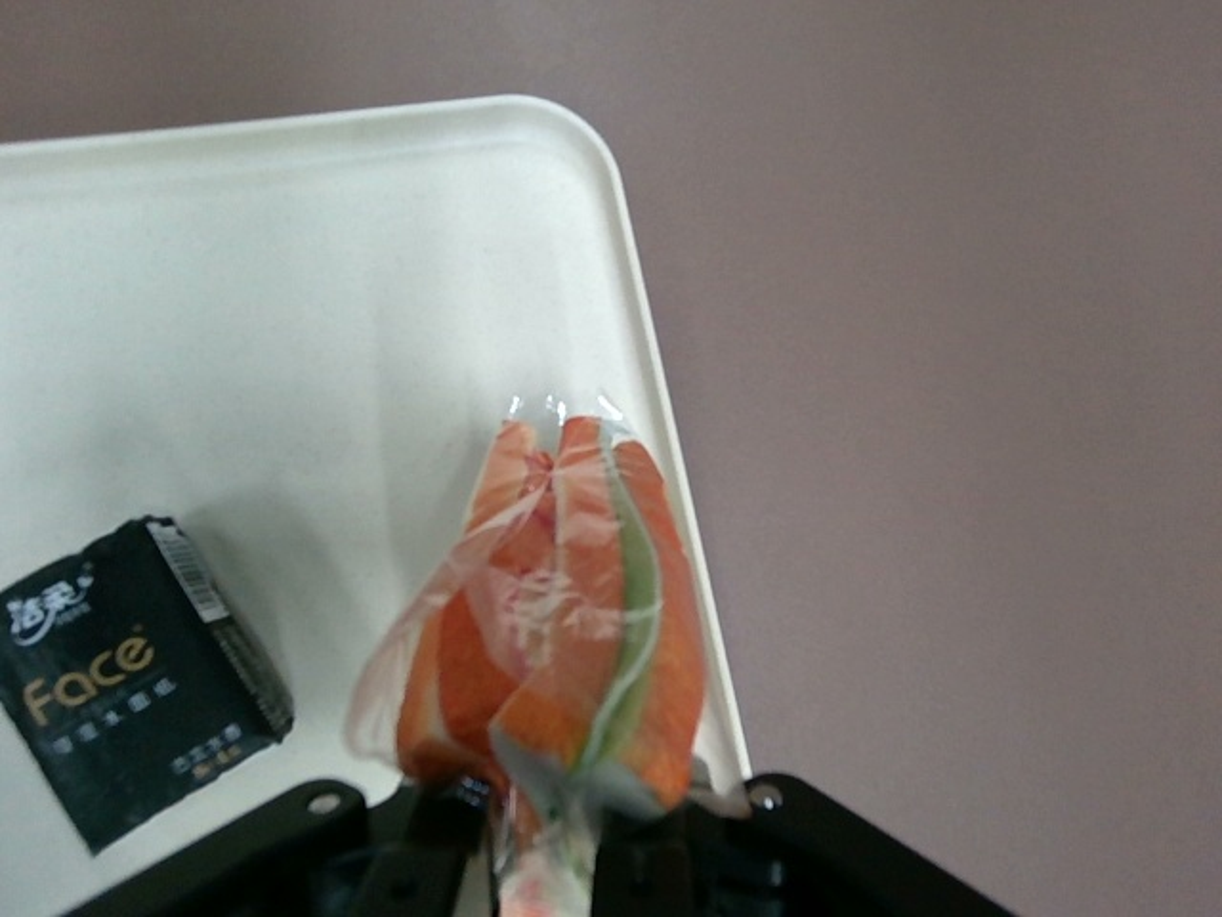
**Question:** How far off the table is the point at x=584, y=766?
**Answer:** 14.2 centimeters

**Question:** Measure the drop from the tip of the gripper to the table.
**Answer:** 8.9 centimeters

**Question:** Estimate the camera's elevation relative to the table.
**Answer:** 24.8 centimeters

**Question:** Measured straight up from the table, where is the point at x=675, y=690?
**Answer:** 13.7 centimeters

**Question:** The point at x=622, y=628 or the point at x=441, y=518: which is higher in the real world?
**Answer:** the point at x=622, y=628

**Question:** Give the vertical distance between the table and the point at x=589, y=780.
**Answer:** 14.2 centimeters

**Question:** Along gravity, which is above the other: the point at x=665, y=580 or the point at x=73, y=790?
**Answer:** the point at x=665, y=580

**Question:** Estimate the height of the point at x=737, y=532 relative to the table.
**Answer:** 0.0 centimeters

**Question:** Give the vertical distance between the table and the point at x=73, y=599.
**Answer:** 3.0 centimeters

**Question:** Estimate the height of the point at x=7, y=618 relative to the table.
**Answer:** 3.0 centimeters

